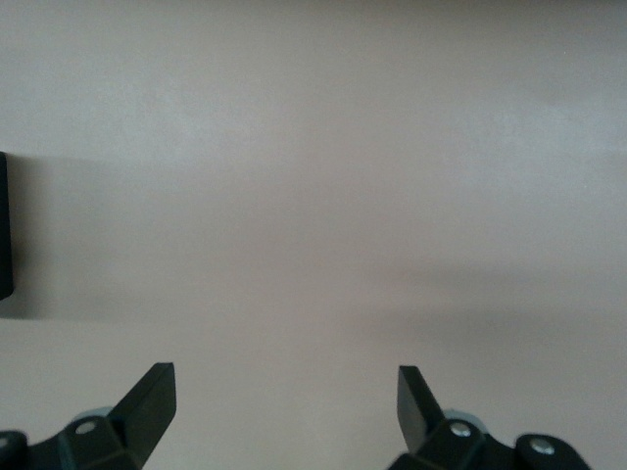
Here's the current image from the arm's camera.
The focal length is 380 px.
(1) How much distance separates the camera from the surface at (x=579, y=68) in cm?
Solution: 52.9 cm
(2) Give me the range from the camera to the surface at (x=454, y=109). I need it in cm.
Solution: 53.9 cm
(3) So is the surface at (x=348, y=316) further from the camera than 32 cm, would you say?
Solution: yes
